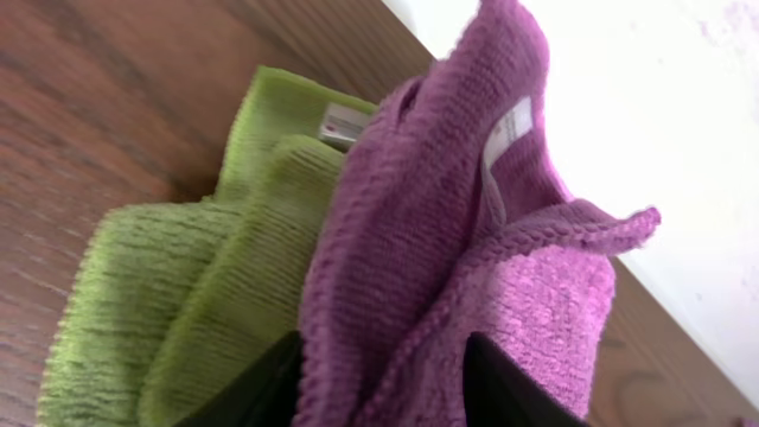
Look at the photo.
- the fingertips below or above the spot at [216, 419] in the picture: above
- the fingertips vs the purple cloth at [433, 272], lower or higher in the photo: lower
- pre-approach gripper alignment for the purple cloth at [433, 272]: 15mm to the right, then 11mm up
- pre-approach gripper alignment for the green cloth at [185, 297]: 54mm to the left, then 5mm up
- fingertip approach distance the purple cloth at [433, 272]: 18mm
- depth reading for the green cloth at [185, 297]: 106mm
